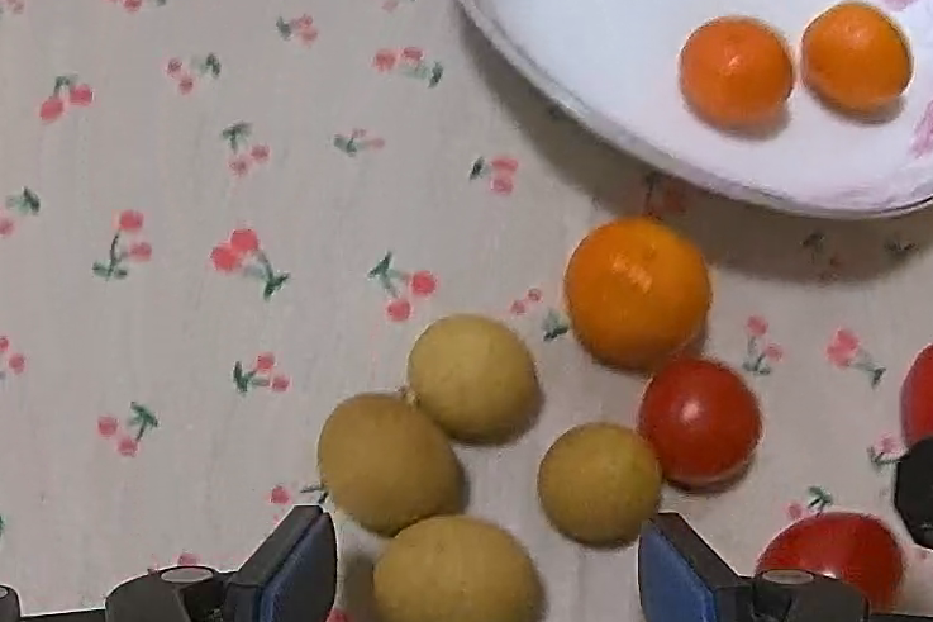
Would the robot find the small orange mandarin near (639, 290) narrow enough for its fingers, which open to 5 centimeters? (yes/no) yes
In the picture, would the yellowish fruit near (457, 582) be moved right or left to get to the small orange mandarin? right
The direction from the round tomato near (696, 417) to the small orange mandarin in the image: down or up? up
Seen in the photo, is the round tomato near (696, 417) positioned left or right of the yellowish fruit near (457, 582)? right
